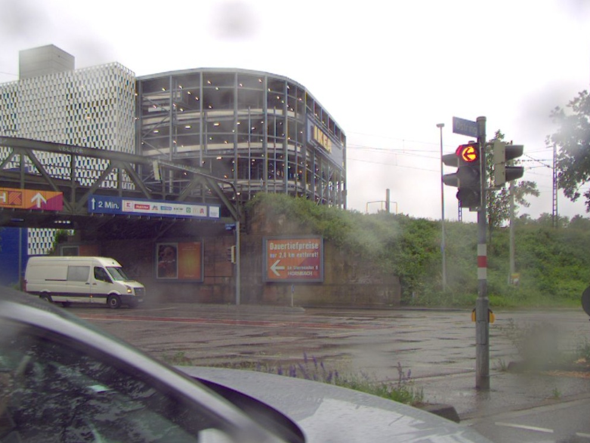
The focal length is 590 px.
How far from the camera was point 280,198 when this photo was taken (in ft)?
127

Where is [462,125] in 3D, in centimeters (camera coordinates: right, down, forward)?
(212, -119, 820)

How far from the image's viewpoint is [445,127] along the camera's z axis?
27.0 feet

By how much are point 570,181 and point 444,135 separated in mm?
53809

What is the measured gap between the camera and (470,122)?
8.39 meters

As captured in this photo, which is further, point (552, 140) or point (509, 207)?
point (552, 140)

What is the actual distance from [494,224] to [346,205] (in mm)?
11295

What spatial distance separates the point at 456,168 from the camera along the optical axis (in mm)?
8267

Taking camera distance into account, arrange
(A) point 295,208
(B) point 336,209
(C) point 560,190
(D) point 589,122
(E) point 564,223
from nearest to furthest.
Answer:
(D) point 589,122 < (A) point 295,208 < (B) point 336,209 < (C) point 560,190 < (E) point 564,223

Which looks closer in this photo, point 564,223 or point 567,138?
point 567,138

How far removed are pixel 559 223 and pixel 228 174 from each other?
38745 mm

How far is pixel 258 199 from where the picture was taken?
1542 inches

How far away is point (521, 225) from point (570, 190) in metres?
4.84

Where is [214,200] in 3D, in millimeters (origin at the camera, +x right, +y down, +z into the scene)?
(-5368, -1312, 38208)

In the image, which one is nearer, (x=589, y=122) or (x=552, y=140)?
(x=589, y=122)

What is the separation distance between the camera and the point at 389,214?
46.8 m

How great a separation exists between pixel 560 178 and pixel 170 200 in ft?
123

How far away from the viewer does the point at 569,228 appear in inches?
2427

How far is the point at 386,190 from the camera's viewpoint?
157 feet

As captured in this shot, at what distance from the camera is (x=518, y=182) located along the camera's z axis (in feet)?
150

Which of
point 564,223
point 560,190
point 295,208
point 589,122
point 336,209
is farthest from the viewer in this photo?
point 564,223

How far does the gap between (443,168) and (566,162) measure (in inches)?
2138

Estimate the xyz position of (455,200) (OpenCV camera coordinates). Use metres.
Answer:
(2.08, -0.25, 8.31)
